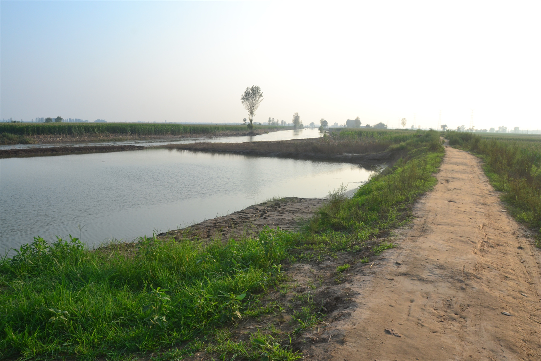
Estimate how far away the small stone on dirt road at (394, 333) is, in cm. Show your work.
Edges: (384, 330), (401, 335)
Actual size ~ 16.4 cm
Apparent size = sqrt((401 - 384)**2 + (335 - 330)**2) = 18 px
Focal length ~ 300 px
Depth = focal length * actual size / apparent size = 300 * 16.4 / 18 = 273.3 cm
